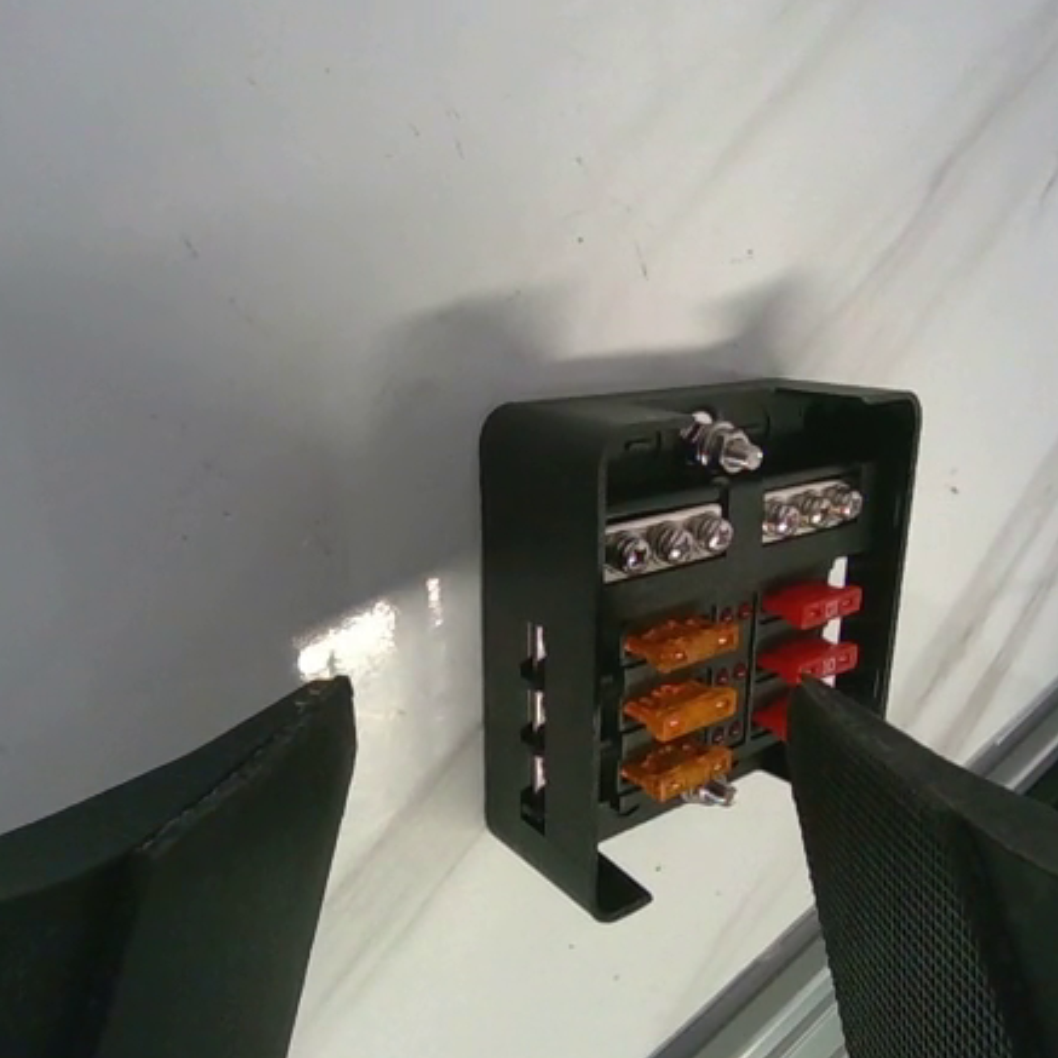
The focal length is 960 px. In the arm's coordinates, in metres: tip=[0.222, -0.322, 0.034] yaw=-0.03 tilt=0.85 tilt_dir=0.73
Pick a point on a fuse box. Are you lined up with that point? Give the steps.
Fuse box: pixel (696, 635)
Where the gripper would land if lowered vertically: (456, 631)
Gap right in the picture: about 0.027 m
Gap up in the picture: about 0.003 m
Picture right, in the arm's axes = (cos(yaw), sin(yaw)) = (cos(-0.03), sin(-0.03)) = (1.000, -0.030)
Picture up, in the arm's axes = (-sin(yaw), cos(yaw)) = (0.030, 1.000)
Move = gap right * picture right + gap up * picture up = 0.027 * (1.000, -0.030) + 0.003 * (0.030, 1.000) = (0.027, 0.002) m
Target = tip + move = (0.222, -0.322) + (0.027, 0.002) = (0.249, -0.320) m
Length of the move = sqrt(0.027^2 + 0.002^2) = 0.027 m
Lined up (within 0.02 m)? 0.027 >= 0.02, so no
